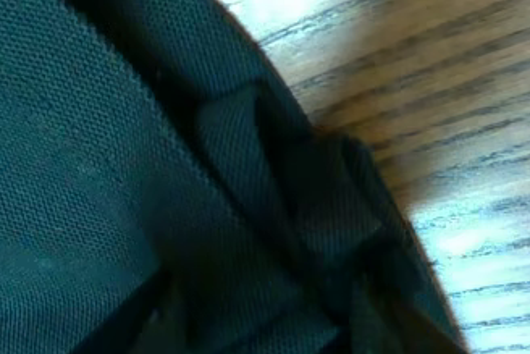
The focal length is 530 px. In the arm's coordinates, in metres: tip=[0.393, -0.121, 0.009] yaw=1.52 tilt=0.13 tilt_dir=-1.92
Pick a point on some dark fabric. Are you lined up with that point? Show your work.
Dark fabric: pixel (65, 146)
Spot straight below the gripper: (265, 295)
Error right in the image ≈ -0.040 m
Error up in the image ≈ 0.023 m
Image right, in the arm's axes = (cos(yaw), sin(yaw)) = (cos(1.52), sin(1.52)) = (0.051, 0.999)
Image up, in the arm's axes = (-sin(yaw), cos(yaw)) = (-0.999, 0.051)
Move = error right × image right + error up × image up = -0.040 × (0.051, 0.999) + 0.023 × (-0.999, 0.051) = (-0.025, -0.039) m
Goal = tip + move = (0.393, -0.121) + (-0.025, -0.039) = (0.368, -0.160) m
Length of the move = √((-0.025)² + (-0.039)²) = 0.046 m
Lined up (within 0.02 m)? 0.046 ≥ 0.02, so no
